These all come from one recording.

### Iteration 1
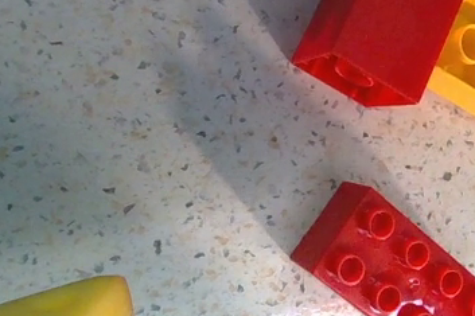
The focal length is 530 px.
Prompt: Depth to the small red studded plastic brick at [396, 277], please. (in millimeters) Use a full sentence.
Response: In camera coordinates, the small red studded plastic brick at [396, 277] has a depth of 161 millimeters.


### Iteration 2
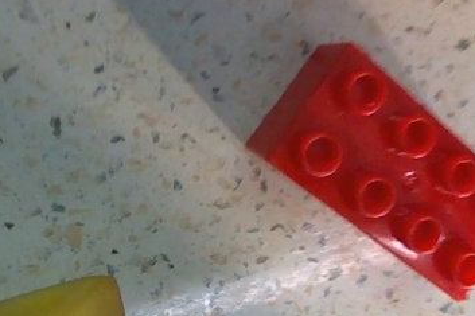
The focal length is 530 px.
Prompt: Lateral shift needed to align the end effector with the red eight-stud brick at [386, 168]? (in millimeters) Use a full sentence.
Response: The lateral move that lines the hand up with the red eight-stud brick at [386, 168] is 18 millimeters to the right.


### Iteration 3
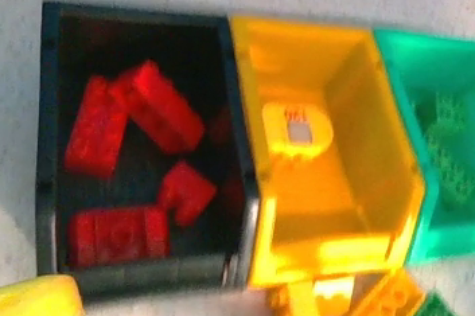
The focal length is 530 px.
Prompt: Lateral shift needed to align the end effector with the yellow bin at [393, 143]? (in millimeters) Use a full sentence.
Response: The sideways correction needed to align the end effector with the yellow bin at [393, 143] is 63 millimeters to the right.


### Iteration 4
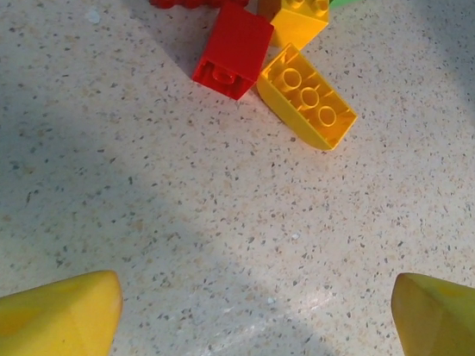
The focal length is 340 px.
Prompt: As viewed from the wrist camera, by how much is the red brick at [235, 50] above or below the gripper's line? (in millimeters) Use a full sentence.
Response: In the wrist view, the vertical jog that puts the tool tip in line with the red brick at [235, 50] is 47 millimeters up.

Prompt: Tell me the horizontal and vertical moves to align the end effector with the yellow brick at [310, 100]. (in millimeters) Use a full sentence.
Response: Aiming the tool tip at the yellow brick at [310, 100] without moving forward requires 34 millimeters to the right and 15 millimeters up.

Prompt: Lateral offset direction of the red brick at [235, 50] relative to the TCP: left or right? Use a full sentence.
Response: With respect to the fingers, the red brick at [235, 50] is located on the left.


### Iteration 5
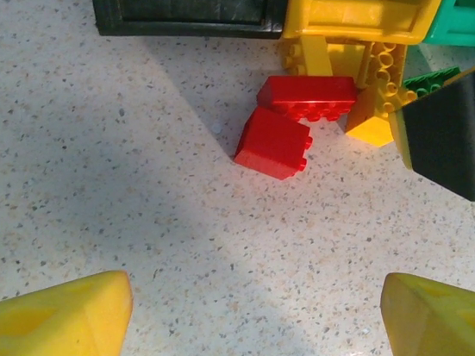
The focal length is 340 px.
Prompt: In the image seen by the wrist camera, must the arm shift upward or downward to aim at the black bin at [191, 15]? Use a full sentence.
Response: In the gripper's camera frame, the direction toward the black bin at [191, 15] is up.


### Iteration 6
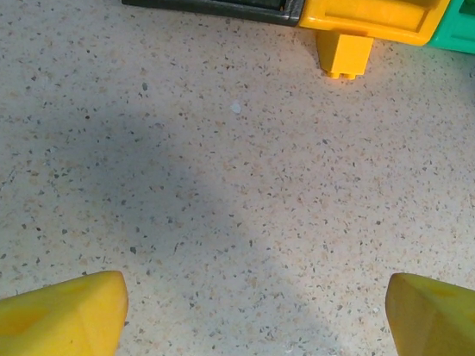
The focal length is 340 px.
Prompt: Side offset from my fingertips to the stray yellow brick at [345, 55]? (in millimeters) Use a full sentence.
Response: The left/right displacement of the stray yellow brick at [345, 55] relative to the tool tip is 69 millimeters to the right.

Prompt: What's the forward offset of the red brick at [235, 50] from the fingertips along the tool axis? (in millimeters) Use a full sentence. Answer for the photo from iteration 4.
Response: The along-axis distance from the fingertips to the red brick at [235, 50] works out to 122 millimeters.

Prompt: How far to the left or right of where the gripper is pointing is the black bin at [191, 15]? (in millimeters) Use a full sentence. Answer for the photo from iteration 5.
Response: The side offset from the fingertips to the black bin at [191, 15] works out to 42 millimeters to the left.

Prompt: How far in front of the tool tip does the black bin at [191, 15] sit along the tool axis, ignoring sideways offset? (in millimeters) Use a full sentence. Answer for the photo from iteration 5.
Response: The gripper's remaining advance to be level with the black bin at [191, 15] is 165 millimeters.

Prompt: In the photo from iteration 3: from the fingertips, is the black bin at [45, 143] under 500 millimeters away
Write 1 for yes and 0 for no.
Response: 1

